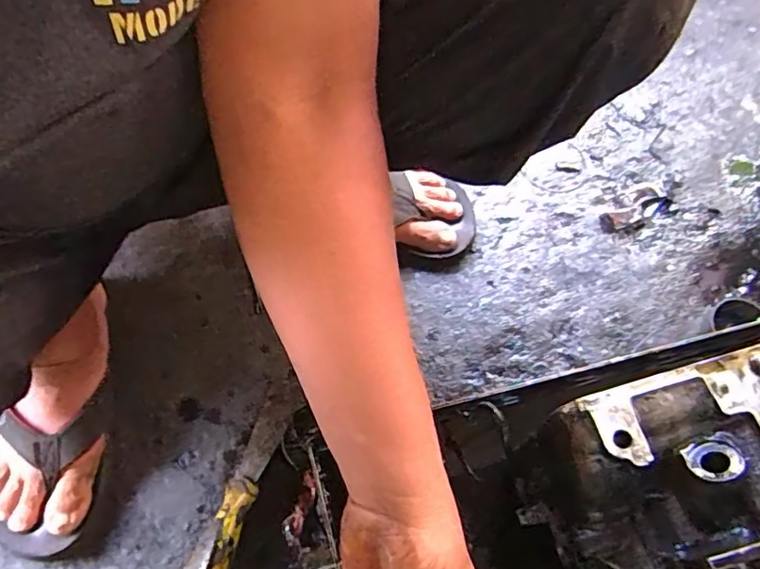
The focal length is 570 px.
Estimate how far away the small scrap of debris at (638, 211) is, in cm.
62.9
